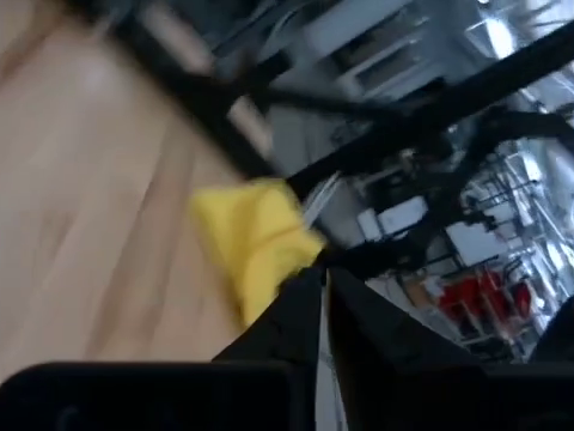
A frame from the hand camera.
### Should the TCP slide left or right to align with the yellow cloth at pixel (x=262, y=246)?
a) left
b) right
a) left

### find the forward offset of the yellow cloth from the fingertips along the tool axis
a) 55.3 centimetres
b) 27.4 centimetres
b) 27.4 centimetres

